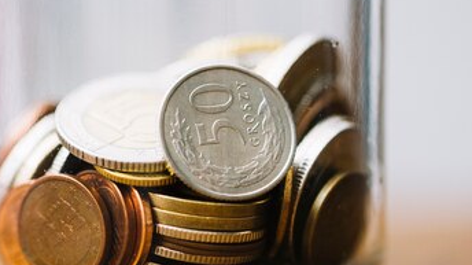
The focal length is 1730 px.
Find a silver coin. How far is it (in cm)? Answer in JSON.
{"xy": [323, 166], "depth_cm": 26.9}
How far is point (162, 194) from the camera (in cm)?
25.6
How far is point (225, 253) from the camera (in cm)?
25.6
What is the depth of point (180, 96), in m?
0.257
